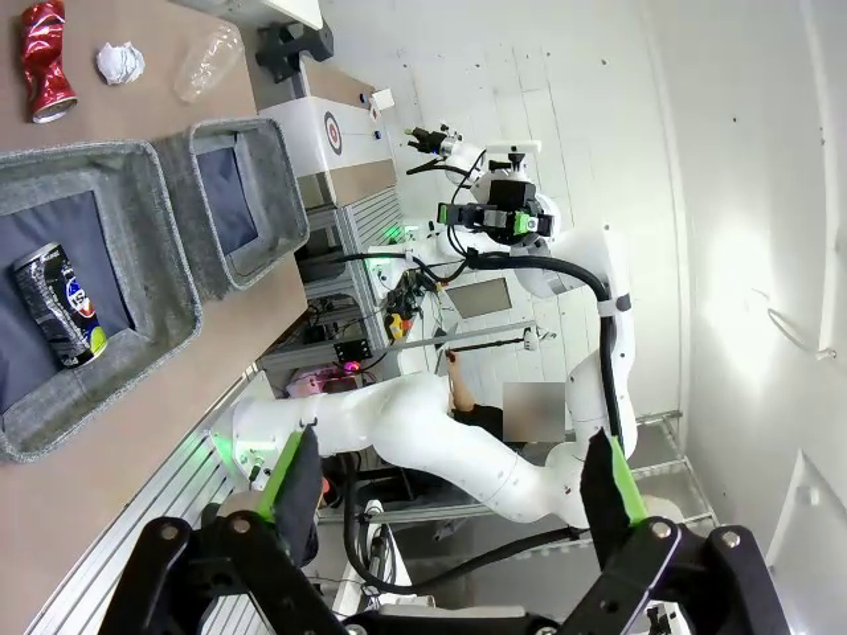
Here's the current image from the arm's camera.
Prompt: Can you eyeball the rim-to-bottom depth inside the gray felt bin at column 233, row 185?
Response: About 8 centimeters.

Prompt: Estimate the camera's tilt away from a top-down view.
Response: About 79°.

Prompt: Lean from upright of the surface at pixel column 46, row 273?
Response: About 85°.

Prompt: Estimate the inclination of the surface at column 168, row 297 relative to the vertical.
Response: About 1°.

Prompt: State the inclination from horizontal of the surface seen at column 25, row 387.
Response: About 3°.

